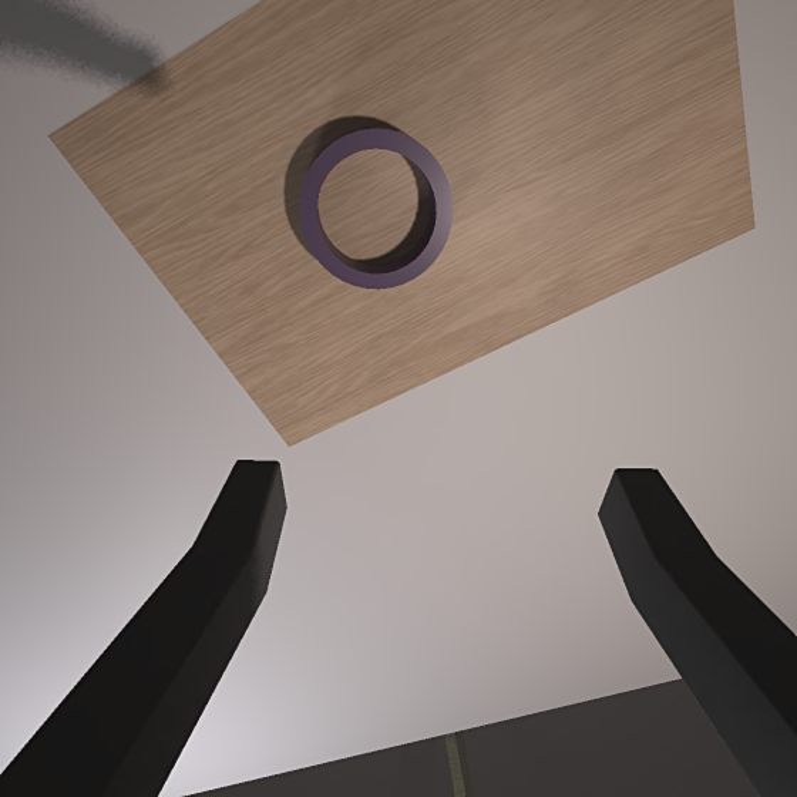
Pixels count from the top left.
How far ahead, along the approach direction, is the roll of tape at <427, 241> from the gripper fingers in cm?
26.4 cm
sideways move needed to align with the point at <450, 291> in cm?
2.6 cm to the right
Determine whether the point at <400, 313> is within 16 cm of the end-effector fingertips. Reply YES or NO.
NO
Please report the distance between the fingertips and the point at <382, 101>. Use cm.
29.2 cm
Along the gripper's forward direction, how far do the fingertips have left to the point at <450, 291> in cm?
28.1 cm
